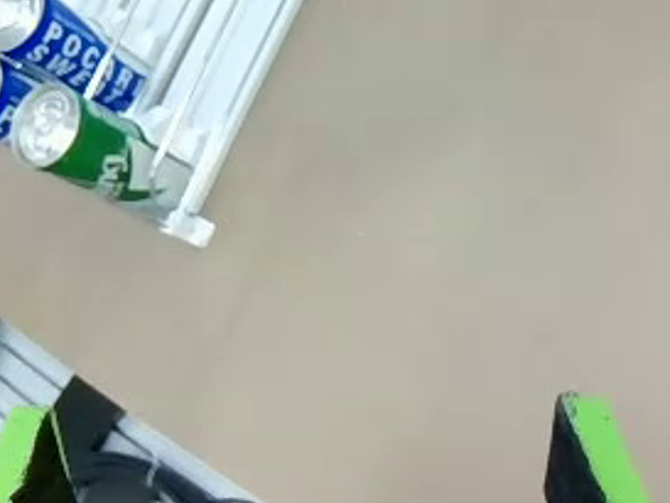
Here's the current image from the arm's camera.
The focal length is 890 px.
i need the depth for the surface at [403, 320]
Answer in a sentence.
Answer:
That's 0.550 m.
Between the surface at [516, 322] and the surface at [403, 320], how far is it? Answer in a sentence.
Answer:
I'd say 0.070 m.
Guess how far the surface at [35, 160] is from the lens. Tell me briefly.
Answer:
Depth: 0.498 m.
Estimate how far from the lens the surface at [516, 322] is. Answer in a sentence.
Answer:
It's 0.524 m away.
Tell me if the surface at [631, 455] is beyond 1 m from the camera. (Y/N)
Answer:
N
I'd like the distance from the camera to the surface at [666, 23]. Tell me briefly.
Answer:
Maybe 0.516 m.
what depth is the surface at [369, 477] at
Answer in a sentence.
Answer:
That's 0.541 m.
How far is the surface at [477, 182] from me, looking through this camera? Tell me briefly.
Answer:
Estimated at 0.546 m.
